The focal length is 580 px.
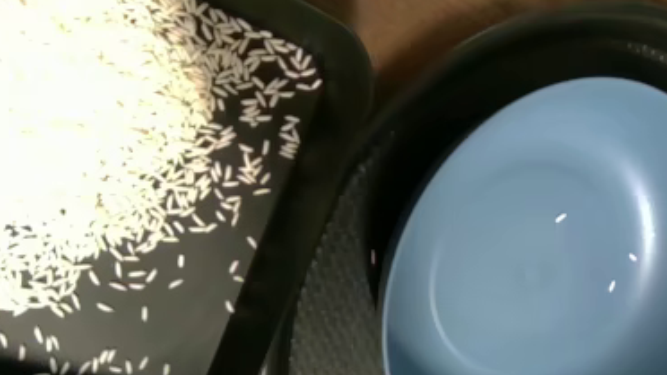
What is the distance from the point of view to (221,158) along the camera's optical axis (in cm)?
24.8

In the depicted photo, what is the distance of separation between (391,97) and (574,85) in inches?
3.20

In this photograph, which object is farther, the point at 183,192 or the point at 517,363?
the point at 517,363

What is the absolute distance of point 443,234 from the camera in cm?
27.6

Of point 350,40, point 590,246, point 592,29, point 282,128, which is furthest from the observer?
point 590,246

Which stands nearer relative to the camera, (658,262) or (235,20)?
(235,20)

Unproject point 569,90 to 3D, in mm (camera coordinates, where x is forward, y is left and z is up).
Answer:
(253, -106, 44)

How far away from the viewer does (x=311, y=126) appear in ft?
0.840

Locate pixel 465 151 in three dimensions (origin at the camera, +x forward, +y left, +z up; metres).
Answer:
(0.257, -0.059, 0.016)

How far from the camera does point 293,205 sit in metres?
0.256

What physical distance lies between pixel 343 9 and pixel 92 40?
0.319ft

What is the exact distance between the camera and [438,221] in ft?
0.893

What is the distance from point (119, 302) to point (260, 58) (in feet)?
0.375

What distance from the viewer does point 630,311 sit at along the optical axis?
1.011ft

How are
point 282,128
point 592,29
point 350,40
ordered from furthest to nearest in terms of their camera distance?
point 592,29, point 282,128, point 350,40

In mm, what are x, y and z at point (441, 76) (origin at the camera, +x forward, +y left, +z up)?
(260, -49, 49)

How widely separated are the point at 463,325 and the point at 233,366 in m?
0.115

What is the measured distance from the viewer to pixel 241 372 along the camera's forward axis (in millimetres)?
254

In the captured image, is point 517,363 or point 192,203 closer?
point 192,203

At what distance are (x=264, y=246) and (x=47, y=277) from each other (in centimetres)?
8.3

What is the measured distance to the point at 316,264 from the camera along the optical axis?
0.873 feet

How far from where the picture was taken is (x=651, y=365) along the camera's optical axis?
0.294m
